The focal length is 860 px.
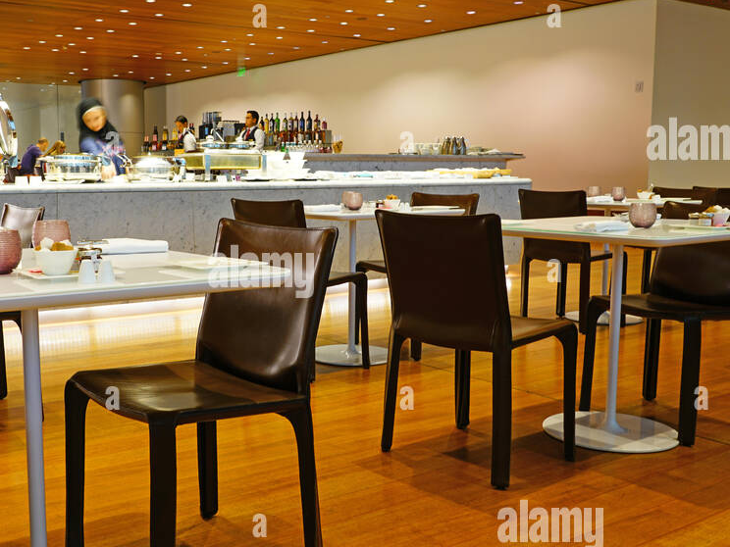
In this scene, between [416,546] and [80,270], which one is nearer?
[80,270]

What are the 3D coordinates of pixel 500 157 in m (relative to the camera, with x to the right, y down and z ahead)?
(1.38, -1.19, 9.25)

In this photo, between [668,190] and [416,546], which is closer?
[416,546]

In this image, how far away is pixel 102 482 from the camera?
8.85 ft

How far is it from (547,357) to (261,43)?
1001cm

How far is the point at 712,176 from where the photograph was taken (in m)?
13.2

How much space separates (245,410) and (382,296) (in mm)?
4737

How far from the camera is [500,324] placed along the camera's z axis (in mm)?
2751

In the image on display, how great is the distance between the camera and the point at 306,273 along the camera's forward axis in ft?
6.76

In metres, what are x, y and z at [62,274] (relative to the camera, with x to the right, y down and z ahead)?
(-0.62, 0.00, 1.72)

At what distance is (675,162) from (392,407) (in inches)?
404

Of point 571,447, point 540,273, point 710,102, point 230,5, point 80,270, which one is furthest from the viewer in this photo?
point 710,102

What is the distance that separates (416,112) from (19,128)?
8.52m

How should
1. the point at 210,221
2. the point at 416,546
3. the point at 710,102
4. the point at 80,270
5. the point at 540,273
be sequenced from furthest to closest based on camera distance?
the point at 710,102 > the point at 540,273 > the point at 210,221 > the point at 416,546 > the point at 80,270

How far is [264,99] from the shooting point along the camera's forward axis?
16.6 m

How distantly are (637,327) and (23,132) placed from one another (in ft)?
48.1

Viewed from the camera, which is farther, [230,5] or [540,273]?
[230,5]

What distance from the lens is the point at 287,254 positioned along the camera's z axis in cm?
216

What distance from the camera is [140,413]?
177cm

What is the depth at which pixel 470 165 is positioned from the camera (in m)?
8.99

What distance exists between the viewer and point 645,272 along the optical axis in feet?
19.5

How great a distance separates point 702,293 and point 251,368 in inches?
84.6

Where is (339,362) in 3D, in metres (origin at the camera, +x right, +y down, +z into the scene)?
(-0.13, 0.45, 4.41)
